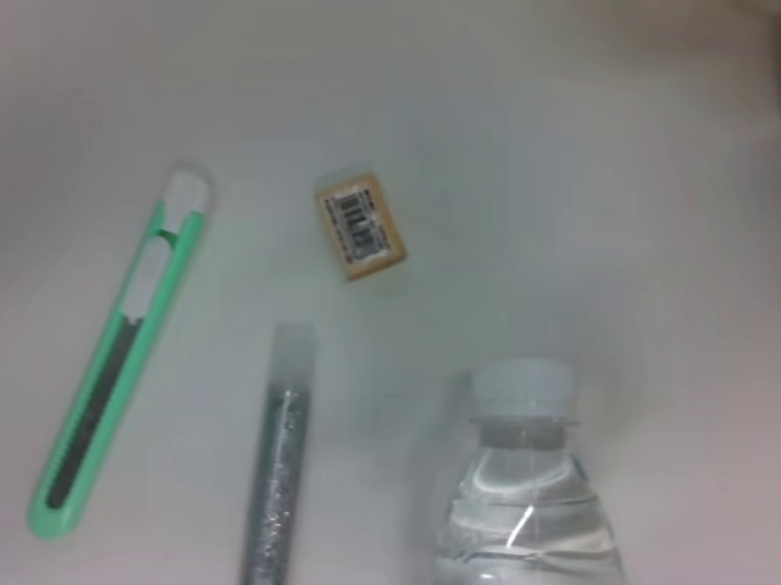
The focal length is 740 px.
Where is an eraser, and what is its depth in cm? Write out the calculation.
Location: (361, 228)
Edge pixels: (342, 181), (378, 270)
Size in pixels = √((378 - 342)² + (270 - 181)²) = 96 px
Physical size ≈ 3.2 cm
Distance = focal length × physical size / size in pixels = 740 × 3.2 / 96 = 24.7 cm
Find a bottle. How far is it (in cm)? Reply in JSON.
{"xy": [526, 511], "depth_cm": 22.6}
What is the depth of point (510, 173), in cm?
25.9
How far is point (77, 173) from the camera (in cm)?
25.7
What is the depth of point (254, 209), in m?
0.256
